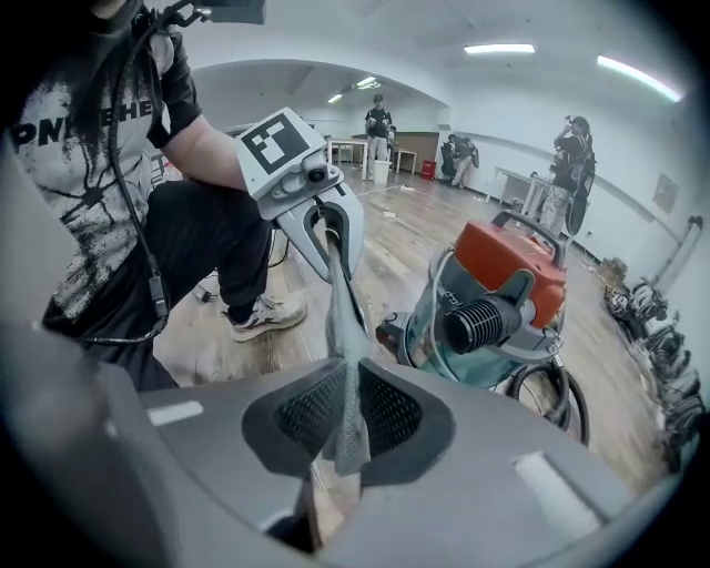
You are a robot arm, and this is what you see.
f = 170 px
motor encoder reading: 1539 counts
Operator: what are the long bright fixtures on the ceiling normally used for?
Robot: lighting up the room
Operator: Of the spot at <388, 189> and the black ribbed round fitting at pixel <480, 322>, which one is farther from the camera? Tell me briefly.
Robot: Looks like the spot at <388, 189>.
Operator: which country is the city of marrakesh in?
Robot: marrakesh is in morocco.
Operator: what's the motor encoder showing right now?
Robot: the motor encoder is showing 1539 counts.
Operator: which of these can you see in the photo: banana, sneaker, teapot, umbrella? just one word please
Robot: sneaker
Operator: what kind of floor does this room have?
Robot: it has a wood-look plank floor.
